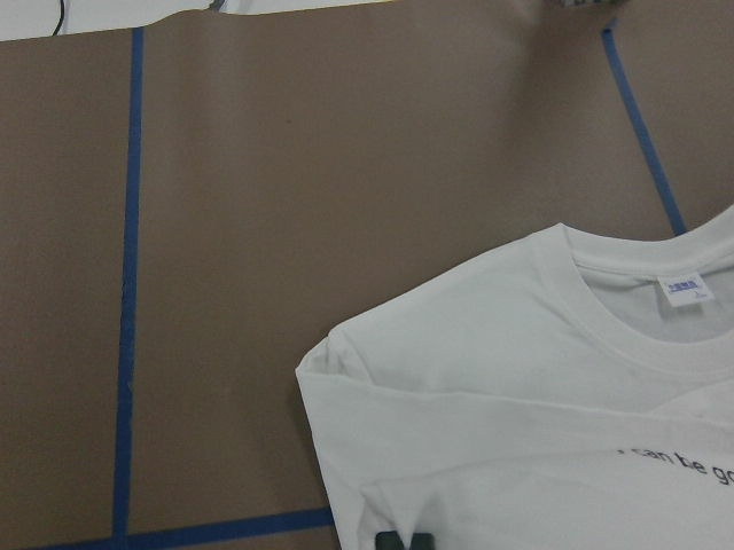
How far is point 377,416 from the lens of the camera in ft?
1.061

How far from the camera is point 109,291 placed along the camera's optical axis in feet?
1.231

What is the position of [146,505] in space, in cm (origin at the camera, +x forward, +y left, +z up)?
(32.5, 13.5, -13.9)

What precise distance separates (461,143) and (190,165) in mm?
211

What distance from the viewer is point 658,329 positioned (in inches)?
14.17

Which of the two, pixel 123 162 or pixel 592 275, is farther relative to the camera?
pixel 123 162

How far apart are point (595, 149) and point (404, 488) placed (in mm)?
294

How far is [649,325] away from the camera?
36.1cm

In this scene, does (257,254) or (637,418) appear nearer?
(637,418)

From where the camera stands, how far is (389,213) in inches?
15.63

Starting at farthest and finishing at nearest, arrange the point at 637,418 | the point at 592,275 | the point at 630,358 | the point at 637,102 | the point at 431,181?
the point at 637,102 → the point at 431,181 → the point at 592,275 → the point at 630,358 → the point at 637,418

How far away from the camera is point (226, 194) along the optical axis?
0.403 m

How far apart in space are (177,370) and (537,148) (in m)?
0.312

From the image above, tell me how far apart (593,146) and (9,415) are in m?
0.458

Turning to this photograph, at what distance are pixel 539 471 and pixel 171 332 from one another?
24.9 centimetres

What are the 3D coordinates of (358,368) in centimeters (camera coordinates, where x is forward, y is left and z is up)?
(35.1, 0.6, -5.9)

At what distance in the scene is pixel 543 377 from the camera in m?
0.348

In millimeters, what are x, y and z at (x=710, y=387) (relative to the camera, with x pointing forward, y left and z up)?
(345, -222, -71)

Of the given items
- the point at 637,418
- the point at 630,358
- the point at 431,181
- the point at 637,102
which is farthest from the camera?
the point at 637,102

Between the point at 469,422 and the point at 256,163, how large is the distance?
24.8cm

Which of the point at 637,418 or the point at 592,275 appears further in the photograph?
the point at 592,275

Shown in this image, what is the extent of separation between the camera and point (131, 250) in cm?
38.7

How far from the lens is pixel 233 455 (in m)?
0.335
